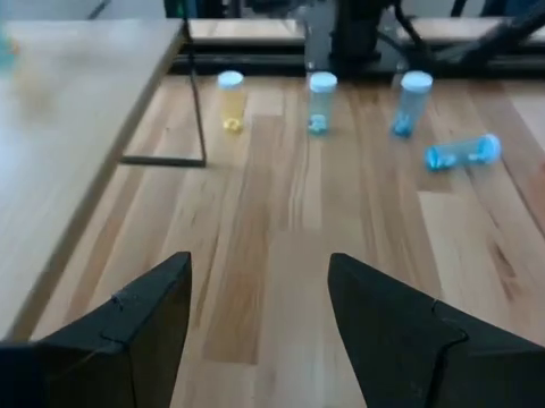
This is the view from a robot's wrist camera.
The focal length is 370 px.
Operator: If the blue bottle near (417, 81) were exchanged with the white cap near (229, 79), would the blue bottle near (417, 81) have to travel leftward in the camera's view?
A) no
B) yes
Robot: B) yes
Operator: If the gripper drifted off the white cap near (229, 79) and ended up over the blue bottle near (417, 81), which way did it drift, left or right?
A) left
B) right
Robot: B) right
